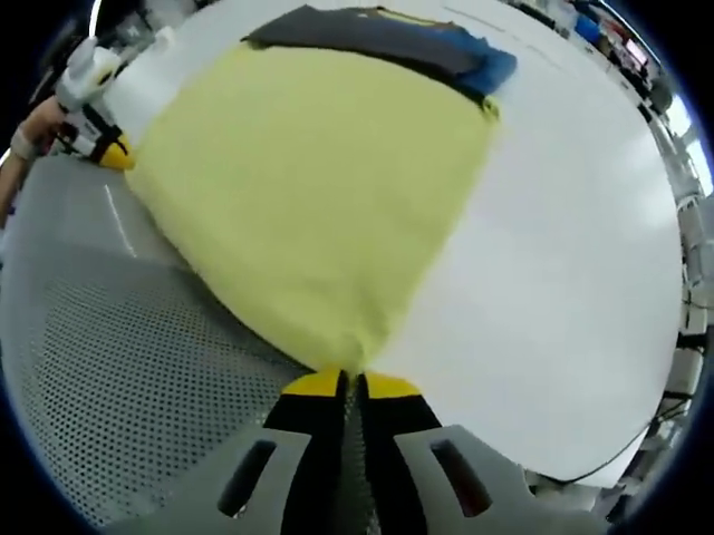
Query: how far away is the spot at pixel (543, 182) from the camera in this shot
Result: 129 mm
Query: Which of the spot at pixel (393, 330) or the spot at pixel (184, 243) is the shorter distance from the camera?
Result: The spot at pixel (393, 330)
Query: please estimate depth for the spot at pixel (442, 158)
Result: 135 mm
Query: Could you estimate how far the spot at pixel (512, 416) is from the camera?
Result: 102 mm
Query: What is the depth value of the spot at pixel (392, 188)?
Result: 131 mm
